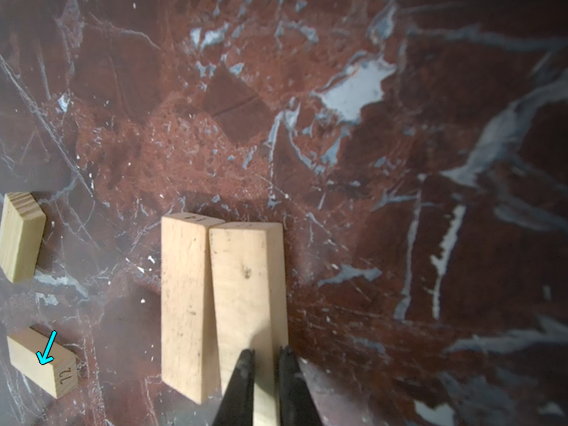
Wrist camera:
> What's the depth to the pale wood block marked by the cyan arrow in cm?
18.8 cm
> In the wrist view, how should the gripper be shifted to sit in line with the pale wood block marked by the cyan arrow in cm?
left 15.8 cm and down 8.7 cm
